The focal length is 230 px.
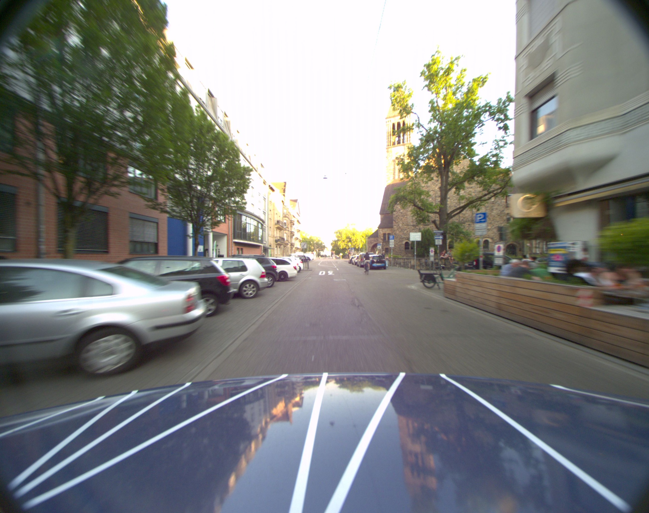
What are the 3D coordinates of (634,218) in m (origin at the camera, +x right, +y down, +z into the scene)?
(12.42, -1.62, 9.17)

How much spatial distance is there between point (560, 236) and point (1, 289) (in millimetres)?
12788

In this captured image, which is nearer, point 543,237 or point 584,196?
point 584,196

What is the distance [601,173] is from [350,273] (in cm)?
1559

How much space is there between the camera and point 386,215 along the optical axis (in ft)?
163

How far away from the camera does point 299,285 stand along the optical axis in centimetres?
1294

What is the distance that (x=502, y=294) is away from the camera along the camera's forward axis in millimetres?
5053

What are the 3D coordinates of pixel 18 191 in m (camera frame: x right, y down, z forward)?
(-11.92, -2.62, 8.85)

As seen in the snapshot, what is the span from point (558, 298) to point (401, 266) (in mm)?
21689

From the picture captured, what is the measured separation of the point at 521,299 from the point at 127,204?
18.6m

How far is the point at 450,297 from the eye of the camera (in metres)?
7.28

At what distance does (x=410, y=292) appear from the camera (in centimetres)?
960

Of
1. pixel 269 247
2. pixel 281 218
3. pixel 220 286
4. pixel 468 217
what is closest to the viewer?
pixel 220 286

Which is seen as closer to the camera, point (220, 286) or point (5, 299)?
point (5, 299)

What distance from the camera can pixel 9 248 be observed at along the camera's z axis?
8.67 metres

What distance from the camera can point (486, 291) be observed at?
220 inches

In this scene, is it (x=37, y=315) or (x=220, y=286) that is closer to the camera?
(x=37, y=315)

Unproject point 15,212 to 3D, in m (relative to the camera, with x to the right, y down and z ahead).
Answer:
(-11.95, -1.81, 8.79)

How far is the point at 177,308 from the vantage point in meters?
3.23

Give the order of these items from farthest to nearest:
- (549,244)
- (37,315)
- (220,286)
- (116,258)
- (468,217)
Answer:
1. (468,217)
2. (116,258)
3. (549,244)
4. (220,286)
5. (37,315)

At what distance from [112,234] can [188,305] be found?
1353 centimetres

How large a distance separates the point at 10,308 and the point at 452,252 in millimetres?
9343

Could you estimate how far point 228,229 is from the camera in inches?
1071
